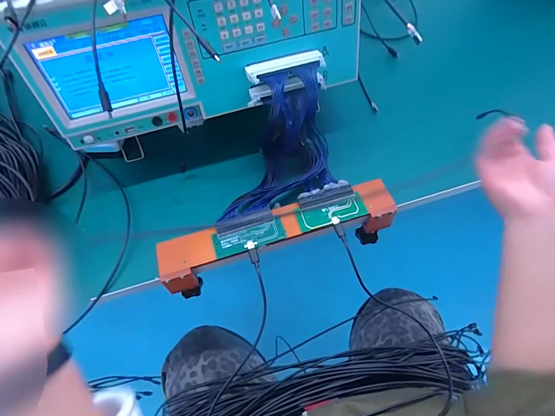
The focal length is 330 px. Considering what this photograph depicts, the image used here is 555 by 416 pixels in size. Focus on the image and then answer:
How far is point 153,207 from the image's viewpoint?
0.495 metres

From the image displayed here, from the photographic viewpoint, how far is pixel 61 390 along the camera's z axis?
25.0 cm

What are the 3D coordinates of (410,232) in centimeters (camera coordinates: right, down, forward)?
(34.1, 6.4, 84.6)

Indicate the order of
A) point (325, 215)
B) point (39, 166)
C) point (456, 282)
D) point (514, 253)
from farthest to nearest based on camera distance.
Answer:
point (456, 282) → point (39, 166) → point (325, 215) → point (514, 253)

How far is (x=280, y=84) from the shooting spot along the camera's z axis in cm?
41.4

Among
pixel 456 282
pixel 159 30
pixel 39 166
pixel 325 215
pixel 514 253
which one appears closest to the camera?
pixel 514 253

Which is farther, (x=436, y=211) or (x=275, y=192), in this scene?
(x=436, y=211)

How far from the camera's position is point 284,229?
460 millimetres

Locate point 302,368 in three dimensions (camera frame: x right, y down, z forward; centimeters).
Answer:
(3.8, 24.5, 50.3)

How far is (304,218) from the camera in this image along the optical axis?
46.7 cm

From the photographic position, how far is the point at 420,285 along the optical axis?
831mm

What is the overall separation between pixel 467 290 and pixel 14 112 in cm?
98.7

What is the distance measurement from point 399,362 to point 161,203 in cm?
42.7

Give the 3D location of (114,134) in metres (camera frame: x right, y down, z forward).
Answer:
(-0.227, -0.102, 0.458)

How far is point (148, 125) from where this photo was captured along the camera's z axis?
0.461 meters

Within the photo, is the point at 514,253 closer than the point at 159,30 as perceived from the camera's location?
Yes

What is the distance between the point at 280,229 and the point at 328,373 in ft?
0.734

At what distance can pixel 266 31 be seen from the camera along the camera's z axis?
419mm

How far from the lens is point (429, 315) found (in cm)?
63.4

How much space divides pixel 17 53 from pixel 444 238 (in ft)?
2.701

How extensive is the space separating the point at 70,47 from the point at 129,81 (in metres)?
0.068

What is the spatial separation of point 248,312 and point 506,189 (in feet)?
2.935
